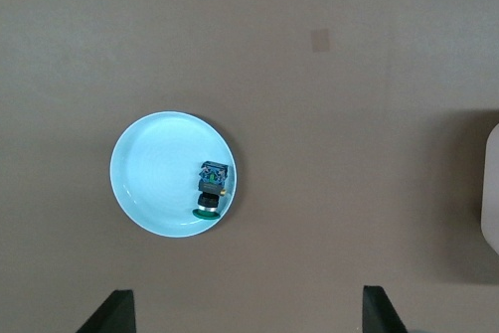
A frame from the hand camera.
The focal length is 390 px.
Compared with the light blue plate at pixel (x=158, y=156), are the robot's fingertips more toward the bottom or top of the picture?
Bottom.

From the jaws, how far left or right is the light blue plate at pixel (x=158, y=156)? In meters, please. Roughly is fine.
0.16 meters to the left.

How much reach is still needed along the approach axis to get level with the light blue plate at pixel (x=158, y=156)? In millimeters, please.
Approximately 405 millimeters.

